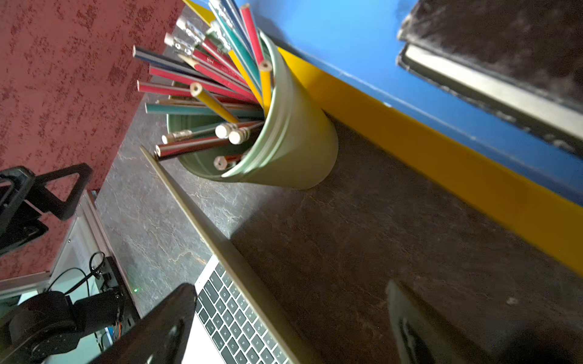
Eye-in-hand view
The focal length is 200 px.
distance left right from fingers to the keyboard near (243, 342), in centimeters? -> About 6.2 cm left.
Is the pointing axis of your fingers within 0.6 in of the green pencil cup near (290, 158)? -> no
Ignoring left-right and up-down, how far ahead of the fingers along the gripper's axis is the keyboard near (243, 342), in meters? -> 0.096 m in the pointing direction.
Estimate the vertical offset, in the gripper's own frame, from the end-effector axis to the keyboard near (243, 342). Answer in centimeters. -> The up/down offset of the keyboard near (243, 342) from the tool axis, in the gripper's frame, is 23.1 cm down.
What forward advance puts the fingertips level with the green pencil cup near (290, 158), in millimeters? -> Looks like 90 mm.
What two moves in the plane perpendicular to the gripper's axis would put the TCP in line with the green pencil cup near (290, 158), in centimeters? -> It's 0.1 cm right and 2.8 cm up in the gripper's frame.
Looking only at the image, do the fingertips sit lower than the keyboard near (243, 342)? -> No.
